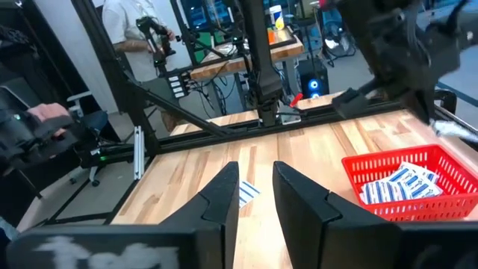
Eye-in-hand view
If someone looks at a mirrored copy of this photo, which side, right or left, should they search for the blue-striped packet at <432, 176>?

left

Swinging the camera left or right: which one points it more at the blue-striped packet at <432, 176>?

right

